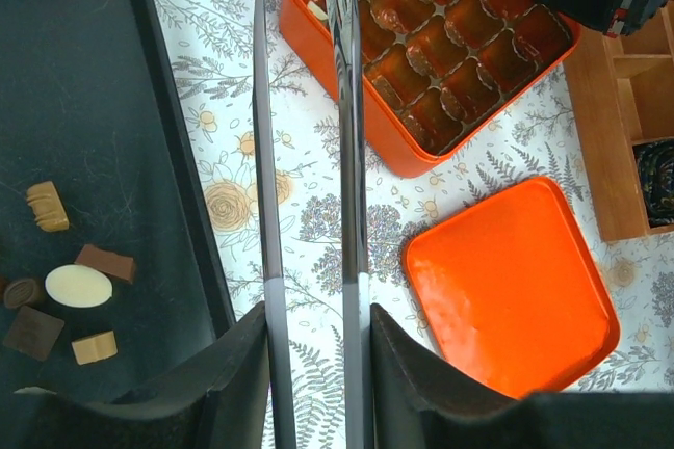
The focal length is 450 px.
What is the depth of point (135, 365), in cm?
31.2
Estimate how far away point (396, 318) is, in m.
0.378
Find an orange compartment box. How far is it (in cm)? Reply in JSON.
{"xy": [458, 54], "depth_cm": 35.5}
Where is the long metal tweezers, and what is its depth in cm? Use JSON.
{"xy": [286, 399], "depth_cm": 12.6}
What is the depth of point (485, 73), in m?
0.355
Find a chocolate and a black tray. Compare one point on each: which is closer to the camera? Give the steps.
Chocolate: pixel (34, 329), depth ≈ 28.1 cm
Black tray: pixel (37, 90), depth ≈ 31.3 cm
Compare the depths: 28.1 < 31.3
Answer: chocolate
